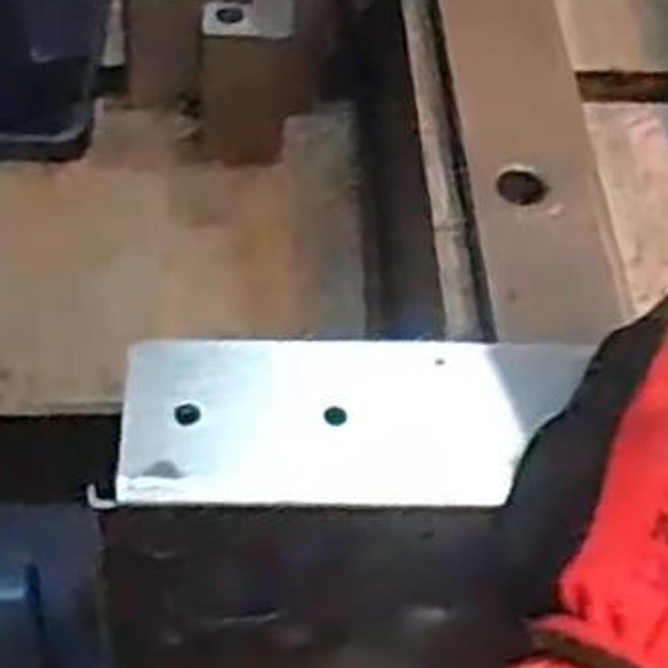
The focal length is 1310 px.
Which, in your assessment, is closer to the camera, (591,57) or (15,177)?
(15,177)

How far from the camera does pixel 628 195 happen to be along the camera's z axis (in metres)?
0.482

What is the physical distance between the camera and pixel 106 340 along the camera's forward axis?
418 mm

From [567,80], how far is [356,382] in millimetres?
131

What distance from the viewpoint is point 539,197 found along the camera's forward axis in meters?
0.365

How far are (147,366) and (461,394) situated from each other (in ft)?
0.250

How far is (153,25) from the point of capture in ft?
1.468

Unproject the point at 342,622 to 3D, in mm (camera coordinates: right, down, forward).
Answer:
(2, 74, 342)

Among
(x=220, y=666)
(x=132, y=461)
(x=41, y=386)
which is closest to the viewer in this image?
(x=132, y=461)

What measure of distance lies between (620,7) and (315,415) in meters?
0.303

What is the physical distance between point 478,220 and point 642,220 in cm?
13.5

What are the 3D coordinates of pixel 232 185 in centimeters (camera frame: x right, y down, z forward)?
(-3.6, -5.3, 46.2)

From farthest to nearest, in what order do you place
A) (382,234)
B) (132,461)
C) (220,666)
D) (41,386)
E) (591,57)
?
1. (591,57)
2. (382,234)
3. (41,386)
4. (220,666)
5. (132,461)

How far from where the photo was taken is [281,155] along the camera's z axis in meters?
0.473

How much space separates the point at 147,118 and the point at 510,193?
16.7cm

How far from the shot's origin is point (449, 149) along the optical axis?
1.263 ft

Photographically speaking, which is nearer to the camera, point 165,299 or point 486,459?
point 486,459

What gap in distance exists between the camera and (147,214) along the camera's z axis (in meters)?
0.450

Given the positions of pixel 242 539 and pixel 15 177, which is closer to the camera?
pixel 242 539

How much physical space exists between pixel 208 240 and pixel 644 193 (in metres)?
0.162

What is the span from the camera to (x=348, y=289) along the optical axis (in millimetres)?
440

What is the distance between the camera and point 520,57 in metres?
0.398

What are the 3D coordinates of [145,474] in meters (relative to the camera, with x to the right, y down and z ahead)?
(-0.043, 0.032, 0.300)
